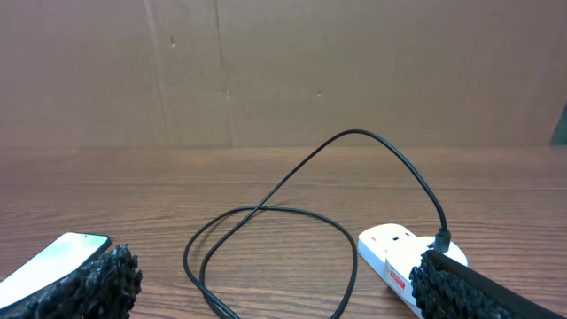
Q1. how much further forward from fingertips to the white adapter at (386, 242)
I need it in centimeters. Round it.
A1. 18 cm

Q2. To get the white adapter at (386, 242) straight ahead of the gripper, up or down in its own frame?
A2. down

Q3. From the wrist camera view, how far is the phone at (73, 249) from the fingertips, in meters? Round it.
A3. 0.38 m

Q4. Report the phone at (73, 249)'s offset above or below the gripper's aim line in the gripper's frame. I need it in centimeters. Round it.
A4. 18 cm down

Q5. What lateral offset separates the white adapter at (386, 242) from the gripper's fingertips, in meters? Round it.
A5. 0.12 m to the right

